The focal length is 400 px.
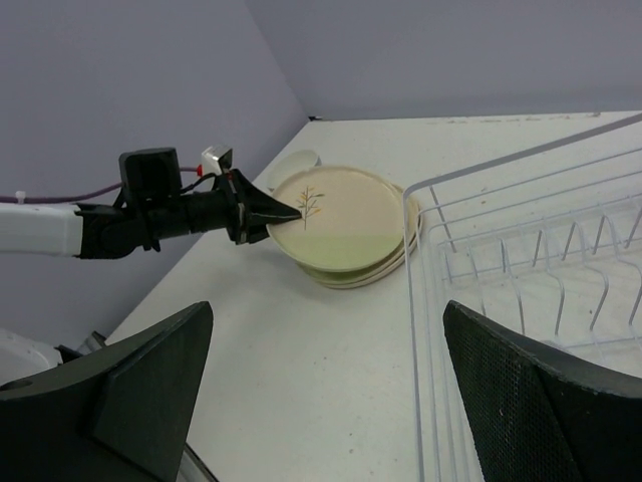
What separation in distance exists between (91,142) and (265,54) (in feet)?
1.488

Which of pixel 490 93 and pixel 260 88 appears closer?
pixel 490 93

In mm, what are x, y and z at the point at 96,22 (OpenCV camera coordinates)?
(-418, -404, 700)

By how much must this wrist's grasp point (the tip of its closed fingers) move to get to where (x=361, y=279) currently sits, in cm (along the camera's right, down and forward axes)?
(4.7, 2.7, 40.0)

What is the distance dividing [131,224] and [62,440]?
46.7cm

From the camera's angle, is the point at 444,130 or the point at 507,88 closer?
the point at 507,88

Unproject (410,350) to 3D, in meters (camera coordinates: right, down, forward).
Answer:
(0.096, 0.121, 0.461)

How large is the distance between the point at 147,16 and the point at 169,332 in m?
0.855

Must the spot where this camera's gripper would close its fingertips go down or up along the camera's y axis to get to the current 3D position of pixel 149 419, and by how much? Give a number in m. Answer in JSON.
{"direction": "down", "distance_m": 0.025}

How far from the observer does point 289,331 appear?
1.864 feet

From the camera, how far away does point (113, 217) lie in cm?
47.4

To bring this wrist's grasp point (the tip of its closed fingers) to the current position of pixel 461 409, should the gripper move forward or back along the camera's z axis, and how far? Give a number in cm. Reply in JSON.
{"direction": "forward", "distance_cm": 24.2}

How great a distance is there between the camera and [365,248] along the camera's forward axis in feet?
1.825

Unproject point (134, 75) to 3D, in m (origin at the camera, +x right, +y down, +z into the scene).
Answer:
(-0.378, -0.334, 0.760)

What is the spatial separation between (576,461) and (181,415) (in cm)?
10.1

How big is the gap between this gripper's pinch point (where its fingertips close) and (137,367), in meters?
0.073

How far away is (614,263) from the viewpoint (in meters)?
0.419

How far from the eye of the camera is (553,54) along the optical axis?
0.586 meters

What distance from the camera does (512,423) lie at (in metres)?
0.091

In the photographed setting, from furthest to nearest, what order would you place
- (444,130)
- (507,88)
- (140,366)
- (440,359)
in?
(444,130) > (507,88) > (440,359) > (140,366)

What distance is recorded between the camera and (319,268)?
54.6 centimetres

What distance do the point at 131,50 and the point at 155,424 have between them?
33.16 inches

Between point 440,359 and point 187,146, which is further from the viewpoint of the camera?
point 187,146

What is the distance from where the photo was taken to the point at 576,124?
584 mm

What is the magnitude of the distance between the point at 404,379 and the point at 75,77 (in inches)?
29.33

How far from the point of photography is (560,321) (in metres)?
0.405

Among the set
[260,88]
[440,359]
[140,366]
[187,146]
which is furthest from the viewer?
[260,88]
